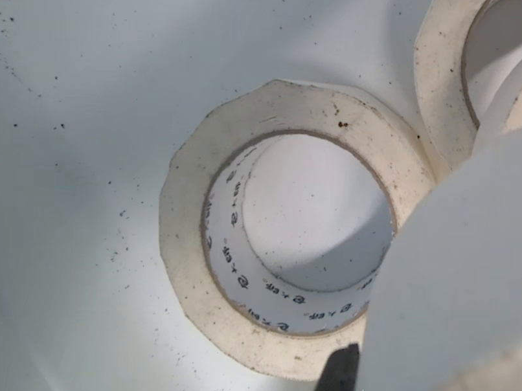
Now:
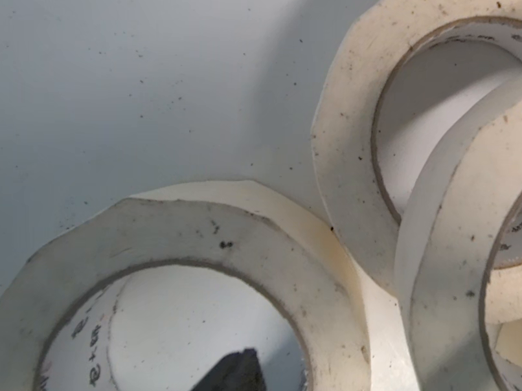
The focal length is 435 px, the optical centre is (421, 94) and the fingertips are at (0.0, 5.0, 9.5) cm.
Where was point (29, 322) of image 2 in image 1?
[204, 160]
